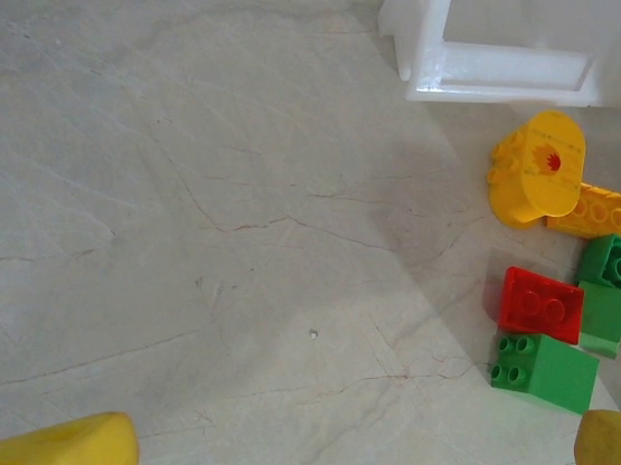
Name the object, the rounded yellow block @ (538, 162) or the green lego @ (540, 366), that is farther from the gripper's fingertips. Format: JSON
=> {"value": "rounded yellow block"}
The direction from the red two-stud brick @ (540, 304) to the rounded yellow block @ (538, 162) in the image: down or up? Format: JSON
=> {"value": "up"}
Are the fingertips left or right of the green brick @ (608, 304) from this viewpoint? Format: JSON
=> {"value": "left"}
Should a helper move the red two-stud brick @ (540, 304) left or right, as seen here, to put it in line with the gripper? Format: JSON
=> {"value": "left"}
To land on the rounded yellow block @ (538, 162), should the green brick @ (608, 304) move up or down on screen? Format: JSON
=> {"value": "up"}
